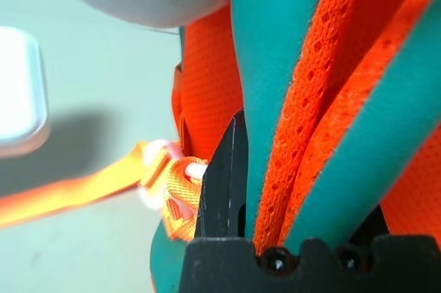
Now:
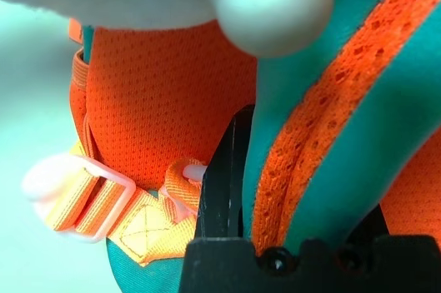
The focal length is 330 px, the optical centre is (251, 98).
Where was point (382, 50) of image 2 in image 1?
moved
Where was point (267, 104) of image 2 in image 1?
moved
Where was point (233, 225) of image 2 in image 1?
on the gripper
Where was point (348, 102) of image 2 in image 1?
moved
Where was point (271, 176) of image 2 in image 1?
moved
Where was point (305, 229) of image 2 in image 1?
moved
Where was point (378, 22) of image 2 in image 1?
moved
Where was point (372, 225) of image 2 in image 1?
on the gripper
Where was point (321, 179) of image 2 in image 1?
moved
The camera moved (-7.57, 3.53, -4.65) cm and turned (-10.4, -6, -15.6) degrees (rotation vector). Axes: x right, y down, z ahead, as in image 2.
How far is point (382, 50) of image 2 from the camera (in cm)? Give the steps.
Match in image 1: it moved, so can't triangulate
Depth ≈ 5.7 cm
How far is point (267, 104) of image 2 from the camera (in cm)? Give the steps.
Match in image 1: it moved, so can't triangulate
Depth ≈ 7.3 cm
